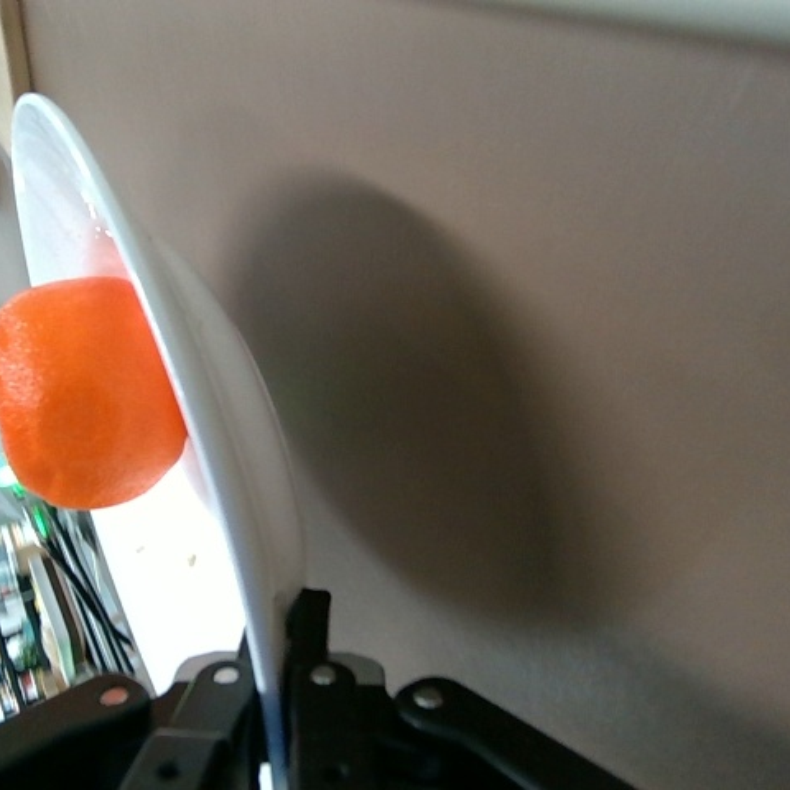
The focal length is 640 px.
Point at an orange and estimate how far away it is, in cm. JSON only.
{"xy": [89, 418], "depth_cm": 17.6}
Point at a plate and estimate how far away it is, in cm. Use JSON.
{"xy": [71, 214], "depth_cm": 21.4}
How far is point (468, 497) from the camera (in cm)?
17.1
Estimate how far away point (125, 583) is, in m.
0.286
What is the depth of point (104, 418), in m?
0.178
